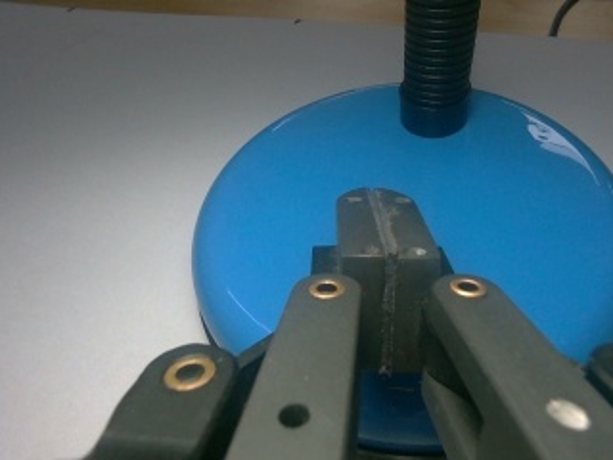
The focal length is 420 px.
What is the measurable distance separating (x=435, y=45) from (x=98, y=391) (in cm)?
14.5

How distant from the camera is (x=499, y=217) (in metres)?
0.117

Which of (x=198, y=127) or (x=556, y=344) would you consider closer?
(x=556, y=344)

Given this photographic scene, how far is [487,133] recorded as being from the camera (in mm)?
140

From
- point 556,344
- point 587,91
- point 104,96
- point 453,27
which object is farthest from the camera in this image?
point 104,96

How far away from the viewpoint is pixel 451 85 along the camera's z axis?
131 mm

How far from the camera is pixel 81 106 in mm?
246

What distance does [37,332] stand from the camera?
148 millimetres

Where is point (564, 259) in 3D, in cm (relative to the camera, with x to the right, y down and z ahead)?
(6.9, 0.8, 10.6)

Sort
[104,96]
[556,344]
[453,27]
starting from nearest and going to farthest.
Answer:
[556,344] → [453,27] → [104,96]

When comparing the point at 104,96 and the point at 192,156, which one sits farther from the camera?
the point at 104,96

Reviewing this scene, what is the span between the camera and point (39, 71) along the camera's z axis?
284mm

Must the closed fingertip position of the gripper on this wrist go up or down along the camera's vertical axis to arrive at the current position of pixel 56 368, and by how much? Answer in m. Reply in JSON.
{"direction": "down", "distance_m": 0.037}

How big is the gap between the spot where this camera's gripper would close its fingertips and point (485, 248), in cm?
3.1

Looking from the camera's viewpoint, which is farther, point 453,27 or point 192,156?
point 192,156

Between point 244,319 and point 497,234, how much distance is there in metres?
0.074

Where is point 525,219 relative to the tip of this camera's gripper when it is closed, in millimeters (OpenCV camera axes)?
(45, -9, 4)

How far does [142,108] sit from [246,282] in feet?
0.523

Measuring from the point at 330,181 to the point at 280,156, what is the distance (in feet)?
0.075

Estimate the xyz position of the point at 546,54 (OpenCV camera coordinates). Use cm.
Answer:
(12.8, -9.3, 21.0)

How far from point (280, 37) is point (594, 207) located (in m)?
0.219

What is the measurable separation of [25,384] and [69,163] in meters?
0.112

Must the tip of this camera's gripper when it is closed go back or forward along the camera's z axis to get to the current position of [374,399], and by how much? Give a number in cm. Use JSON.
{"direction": "back", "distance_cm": 2.5}

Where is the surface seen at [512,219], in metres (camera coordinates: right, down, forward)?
(0.060, -0.003, 0.116)

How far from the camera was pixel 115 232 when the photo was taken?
6.85 inches

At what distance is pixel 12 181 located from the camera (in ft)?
0.681

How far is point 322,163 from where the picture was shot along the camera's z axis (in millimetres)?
142
